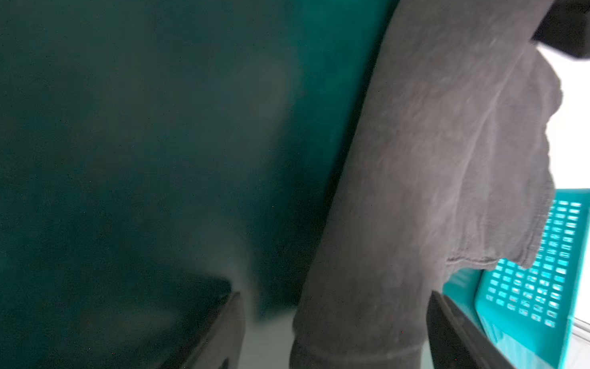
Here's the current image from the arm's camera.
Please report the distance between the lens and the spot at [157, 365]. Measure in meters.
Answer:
0.092 meters
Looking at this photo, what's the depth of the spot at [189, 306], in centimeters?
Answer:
9.5 centimeters
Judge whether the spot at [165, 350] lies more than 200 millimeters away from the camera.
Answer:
no
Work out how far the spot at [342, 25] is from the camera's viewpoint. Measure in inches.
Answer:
4.3 inches
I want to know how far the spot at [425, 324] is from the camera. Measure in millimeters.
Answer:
106 millimeters
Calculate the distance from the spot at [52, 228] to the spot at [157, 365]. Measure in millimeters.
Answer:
50 millimeters
